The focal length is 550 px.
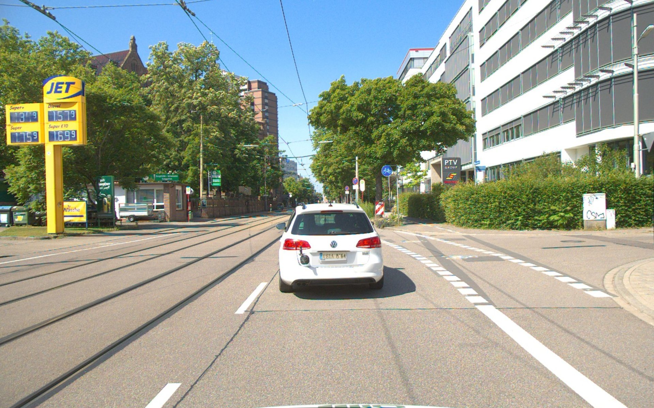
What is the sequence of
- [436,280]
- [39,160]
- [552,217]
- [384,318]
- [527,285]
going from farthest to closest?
[39,160], [552,217], [436,280], [527,285], [384,318]

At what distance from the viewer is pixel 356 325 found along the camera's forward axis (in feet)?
23.2

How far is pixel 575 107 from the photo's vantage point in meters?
32.4

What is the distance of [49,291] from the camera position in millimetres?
10511

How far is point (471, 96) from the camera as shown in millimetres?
54886

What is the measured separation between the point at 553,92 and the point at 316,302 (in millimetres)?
31875

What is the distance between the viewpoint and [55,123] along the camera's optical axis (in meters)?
28.8

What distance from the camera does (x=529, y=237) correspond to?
61.9ft

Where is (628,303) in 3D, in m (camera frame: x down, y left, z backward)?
(1.40, -4.22, -7.85)

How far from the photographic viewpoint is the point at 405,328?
21.9ft

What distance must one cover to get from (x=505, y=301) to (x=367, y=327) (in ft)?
8.35

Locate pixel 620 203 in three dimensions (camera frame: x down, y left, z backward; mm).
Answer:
(115, -11496, -21964)

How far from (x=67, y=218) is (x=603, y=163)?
28.6 metres

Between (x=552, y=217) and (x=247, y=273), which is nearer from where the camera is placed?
(x=247, y=273)

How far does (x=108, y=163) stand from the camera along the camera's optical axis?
38091mm

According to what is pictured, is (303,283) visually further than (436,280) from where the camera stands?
No

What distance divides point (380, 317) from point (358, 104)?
986 inches

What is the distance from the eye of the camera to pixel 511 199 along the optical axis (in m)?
23.4

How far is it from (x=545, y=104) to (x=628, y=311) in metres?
32.2

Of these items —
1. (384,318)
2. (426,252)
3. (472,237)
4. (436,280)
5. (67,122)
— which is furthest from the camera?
(67,122)

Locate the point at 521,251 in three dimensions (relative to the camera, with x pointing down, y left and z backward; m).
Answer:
(1.29, -5.05, -14.70)

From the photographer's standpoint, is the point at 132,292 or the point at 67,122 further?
the point at 67,122

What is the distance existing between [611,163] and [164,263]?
20231mm
